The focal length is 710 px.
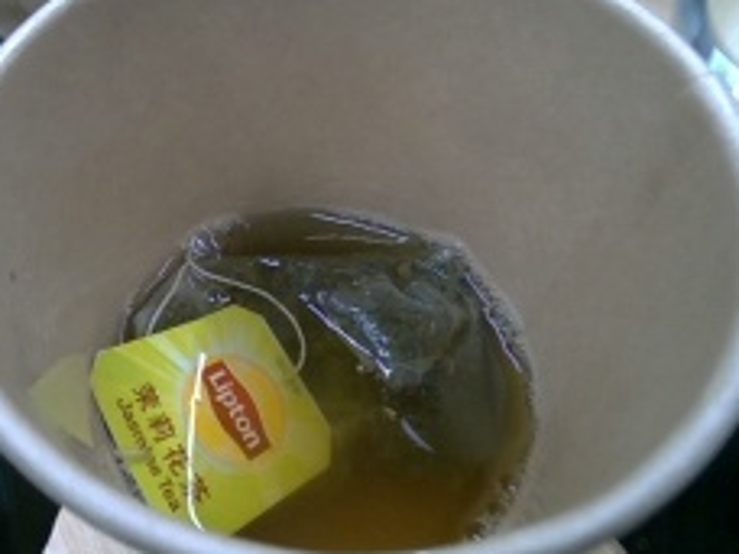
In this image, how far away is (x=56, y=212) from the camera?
0.265ft

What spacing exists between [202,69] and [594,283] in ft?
0.188

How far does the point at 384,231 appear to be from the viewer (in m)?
0.127

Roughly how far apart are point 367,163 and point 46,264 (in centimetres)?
5.5

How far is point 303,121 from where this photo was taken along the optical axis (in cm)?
10.7

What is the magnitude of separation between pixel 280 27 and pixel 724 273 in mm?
58

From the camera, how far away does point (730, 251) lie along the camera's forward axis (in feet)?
0.233

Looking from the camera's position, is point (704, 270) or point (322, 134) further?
point (322, 134)

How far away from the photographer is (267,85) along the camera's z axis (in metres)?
0.098

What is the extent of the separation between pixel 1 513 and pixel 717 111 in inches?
3.23

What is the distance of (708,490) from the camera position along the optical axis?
7.8 centimetres

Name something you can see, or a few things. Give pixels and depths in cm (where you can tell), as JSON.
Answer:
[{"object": "cup", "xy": [345, 69], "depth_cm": 9.7}, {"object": "soaked tea bag", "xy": [361, 312]}, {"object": "yellow Lipton tag", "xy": [215, 422]}]

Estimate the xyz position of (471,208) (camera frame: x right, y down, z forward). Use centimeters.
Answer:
(1.5, -1.1, 11.3)

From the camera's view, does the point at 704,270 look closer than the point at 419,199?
Yes

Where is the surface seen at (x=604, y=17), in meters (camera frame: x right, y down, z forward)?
(0.026, -0.029, 0.082)

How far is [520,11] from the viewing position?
87 mm

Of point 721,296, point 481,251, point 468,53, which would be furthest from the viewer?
point 481,251

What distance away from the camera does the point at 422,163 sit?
4.43 inches
